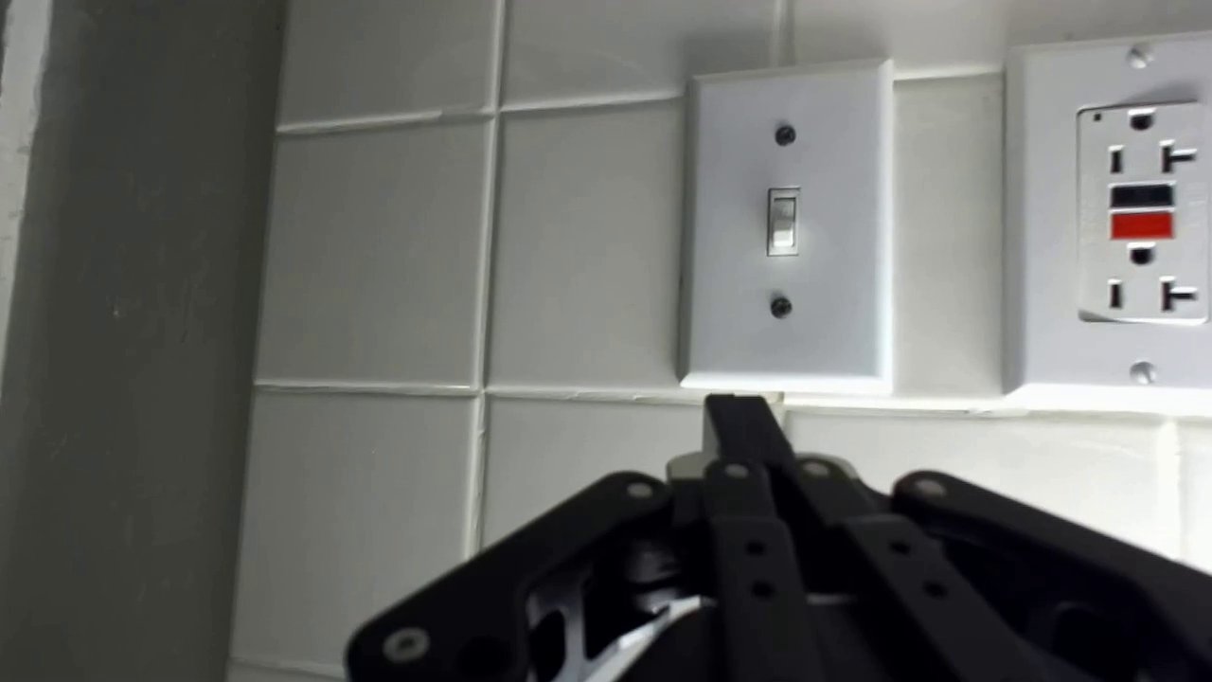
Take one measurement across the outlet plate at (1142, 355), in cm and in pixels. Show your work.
Physical span ≈ 11.0 cm
Edges: (1107, 40), (1107, 399)
Apparent span = 399 - 40 = 359 px
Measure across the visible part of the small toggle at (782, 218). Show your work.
Physical span ≈ 2.4 cm
Edges: (782, 256), (783, 188)
Apparent span = √((783 - 782)² + (256 - 188)²) = 68 px
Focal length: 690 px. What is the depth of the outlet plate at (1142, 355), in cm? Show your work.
Depth = focal length × physical span / apparent span = 690 × 11.0 / 359 = 21.1 cm
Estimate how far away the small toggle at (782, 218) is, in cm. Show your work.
Depth = focal length × physical span / apparent span = 690 × 2.4 / 68 = 24.4 cm
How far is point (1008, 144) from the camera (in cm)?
22.3
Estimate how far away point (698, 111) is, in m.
0.25
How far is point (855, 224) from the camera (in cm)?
22.9
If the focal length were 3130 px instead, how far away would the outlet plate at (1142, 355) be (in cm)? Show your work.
Depth = focal length × physical span / apparent span = 3130 × 11.0 / 359 = 95.9 cm
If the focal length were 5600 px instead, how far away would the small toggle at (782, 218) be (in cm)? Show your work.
Depth = focal length × physical span / apparent span = 5600 × 2.4 / 68 = 197.6 cm
